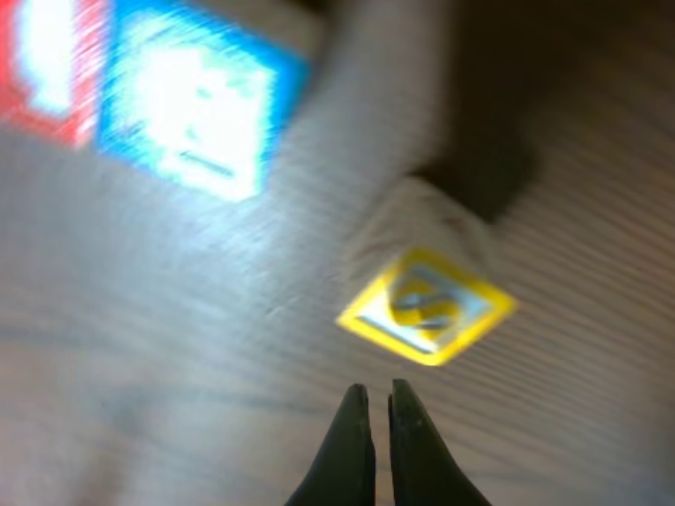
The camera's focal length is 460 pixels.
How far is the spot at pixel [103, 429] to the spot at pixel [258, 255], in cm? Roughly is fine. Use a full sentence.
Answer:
The distance from the spot at pixel [103, 429] to the spot at pixel [258, 255] is 13 cm.
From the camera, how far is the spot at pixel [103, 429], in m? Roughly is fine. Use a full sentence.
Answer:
Measured from the camera, the spot at pixel [103, 429] is 0.20 m away.
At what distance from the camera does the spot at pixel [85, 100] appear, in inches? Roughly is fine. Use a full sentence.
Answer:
The camera sees the spot at pixel [85, 100] at a depth of 3 in.
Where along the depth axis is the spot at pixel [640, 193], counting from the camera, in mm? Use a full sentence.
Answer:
The spot at pixel [640, 193] sits 116 mm from the camera.
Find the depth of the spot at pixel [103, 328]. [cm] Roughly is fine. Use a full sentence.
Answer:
The estimated depth of the spot at pixel [103, 328] from the camera is 16 cm.
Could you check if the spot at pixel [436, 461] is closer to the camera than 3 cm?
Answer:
nope
